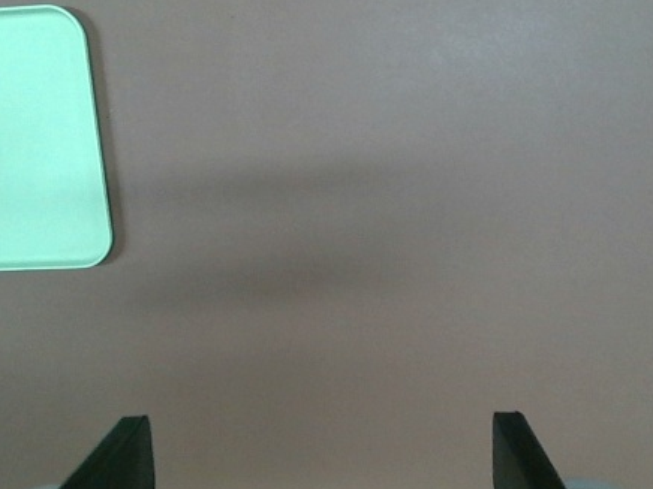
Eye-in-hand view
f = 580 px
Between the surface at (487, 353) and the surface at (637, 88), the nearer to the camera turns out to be the surface at (637, 88).
